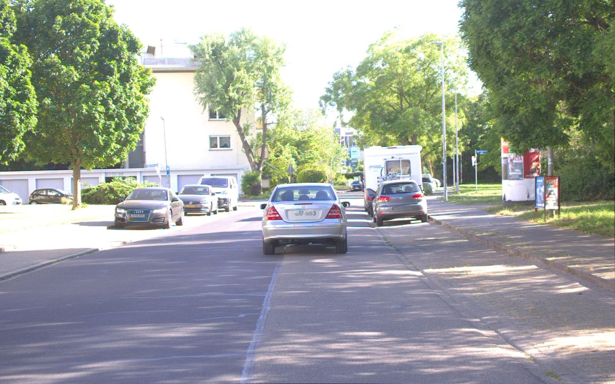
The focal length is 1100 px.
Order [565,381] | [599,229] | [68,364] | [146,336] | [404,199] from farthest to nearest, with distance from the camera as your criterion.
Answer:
1. [404,199]
2. [599,229]
3. [146,336]
4. [68,364]
5. [565,381]

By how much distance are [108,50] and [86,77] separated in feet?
6.52

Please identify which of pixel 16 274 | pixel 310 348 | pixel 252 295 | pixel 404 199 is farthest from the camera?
pixel 404 199

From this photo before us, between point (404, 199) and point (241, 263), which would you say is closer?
point (241, 263)

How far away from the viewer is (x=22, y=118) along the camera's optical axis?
42003 millimetres

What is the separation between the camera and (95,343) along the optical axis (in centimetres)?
1065

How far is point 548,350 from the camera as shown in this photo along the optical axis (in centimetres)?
987

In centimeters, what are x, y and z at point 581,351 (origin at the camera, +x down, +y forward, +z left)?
(144, 968, -243)

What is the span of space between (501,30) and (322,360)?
14165 mm

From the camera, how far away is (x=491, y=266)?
1842 centimetres

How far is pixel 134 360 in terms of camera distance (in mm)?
9539

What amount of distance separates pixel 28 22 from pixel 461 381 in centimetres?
3941

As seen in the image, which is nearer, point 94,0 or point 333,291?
point 333,291

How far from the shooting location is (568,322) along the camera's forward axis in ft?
38.2

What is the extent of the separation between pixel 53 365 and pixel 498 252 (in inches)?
538

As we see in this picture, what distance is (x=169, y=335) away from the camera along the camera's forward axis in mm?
10902

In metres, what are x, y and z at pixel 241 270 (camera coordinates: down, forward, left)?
(1.41, 18.89, 1.10)

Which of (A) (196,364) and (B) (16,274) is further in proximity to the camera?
(B) (16,274)

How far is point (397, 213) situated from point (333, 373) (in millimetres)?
28030

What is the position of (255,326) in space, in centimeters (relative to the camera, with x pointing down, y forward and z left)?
(146, 1167, 54)

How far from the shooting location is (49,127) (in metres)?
50.4

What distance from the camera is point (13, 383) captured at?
28.1 ft

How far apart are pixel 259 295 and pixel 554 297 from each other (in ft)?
12.7
